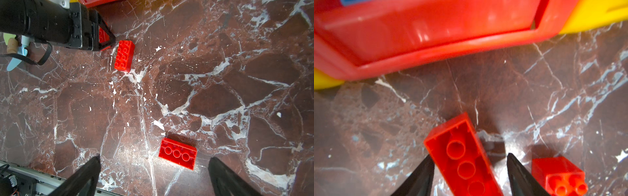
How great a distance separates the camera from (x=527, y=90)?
9.4 centimetres

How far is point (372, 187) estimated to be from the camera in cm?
9.9

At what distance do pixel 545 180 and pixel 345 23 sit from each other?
14.4 cm

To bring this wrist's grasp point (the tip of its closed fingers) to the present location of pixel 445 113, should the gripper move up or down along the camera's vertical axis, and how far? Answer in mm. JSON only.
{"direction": "up", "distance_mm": 37}

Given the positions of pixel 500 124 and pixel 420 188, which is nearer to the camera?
pixel 420 188

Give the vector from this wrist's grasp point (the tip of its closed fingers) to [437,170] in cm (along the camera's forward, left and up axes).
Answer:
(0.4, 2.9, -1.2)

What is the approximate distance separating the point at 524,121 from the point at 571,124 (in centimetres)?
4.5

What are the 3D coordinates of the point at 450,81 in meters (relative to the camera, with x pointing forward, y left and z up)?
(0.090, 0.017, 0.012)

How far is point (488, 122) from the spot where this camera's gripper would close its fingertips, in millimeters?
34

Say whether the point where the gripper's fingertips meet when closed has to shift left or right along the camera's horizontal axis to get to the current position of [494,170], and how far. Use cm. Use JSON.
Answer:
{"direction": "right", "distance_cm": 2.3}

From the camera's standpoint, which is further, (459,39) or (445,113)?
(445,113)

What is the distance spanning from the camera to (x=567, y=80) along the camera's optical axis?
0.311ft

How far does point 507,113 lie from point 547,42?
0.210 ft

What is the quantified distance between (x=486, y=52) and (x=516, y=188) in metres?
0.098

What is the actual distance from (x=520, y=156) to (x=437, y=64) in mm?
106

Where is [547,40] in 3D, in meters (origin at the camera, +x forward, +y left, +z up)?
(0.090, -0.063, 0.043)

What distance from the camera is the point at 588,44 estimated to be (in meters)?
0.092

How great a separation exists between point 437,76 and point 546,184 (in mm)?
117

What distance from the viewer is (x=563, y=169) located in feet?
0.292

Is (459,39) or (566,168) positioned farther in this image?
(566,168)

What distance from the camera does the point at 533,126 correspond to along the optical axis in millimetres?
99

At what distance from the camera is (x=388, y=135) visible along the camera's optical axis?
93 millimetres

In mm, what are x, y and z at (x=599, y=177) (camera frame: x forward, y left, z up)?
(109, -129, -75)

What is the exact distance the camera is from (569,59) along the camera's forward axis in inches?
3.64

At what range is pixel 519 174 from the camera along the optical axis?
0.233 feet
